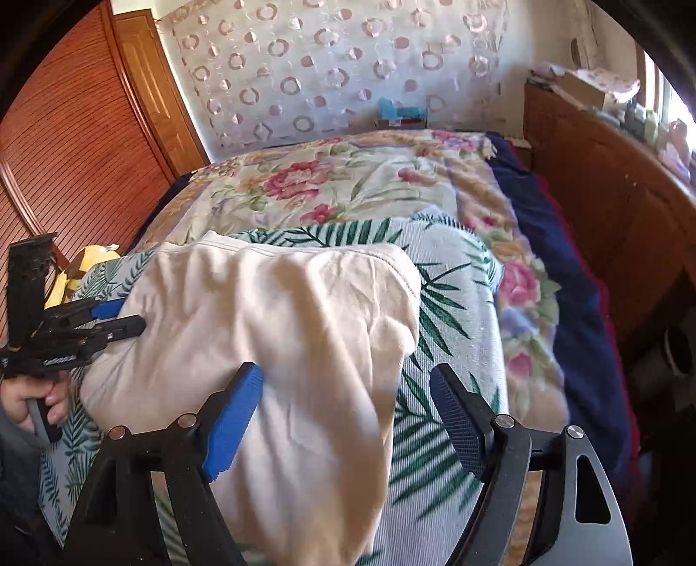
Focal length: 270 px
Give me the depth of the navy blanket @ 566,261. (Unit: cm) 47.5 cm
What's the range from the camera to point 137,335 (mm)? 156 mm
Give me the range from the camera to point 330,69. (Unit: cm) 125.8 cm
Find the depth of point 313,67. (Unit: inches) 49.0 in
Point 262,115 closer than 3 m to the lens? yep
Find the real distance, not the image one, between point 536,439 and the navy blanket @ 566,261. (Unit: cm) 62.1 cm
